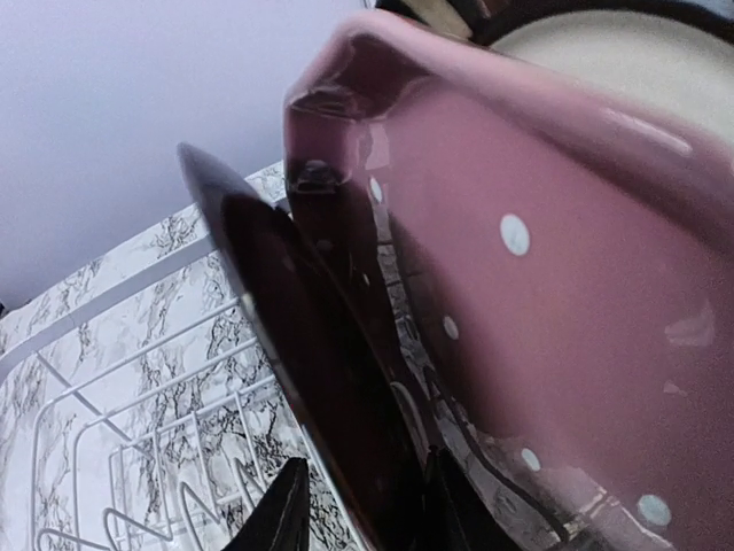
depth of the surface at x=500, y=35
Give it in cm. 7.7 cm
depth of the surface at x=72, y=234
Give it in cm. 45.9 cm
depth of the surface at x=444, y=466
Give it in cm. 7.5 cm
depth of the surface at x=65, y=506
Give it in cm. 20.0 cm
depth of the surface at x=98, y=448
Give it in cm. 23.6 cm
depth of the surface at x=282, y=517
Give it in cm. 6.4 cm
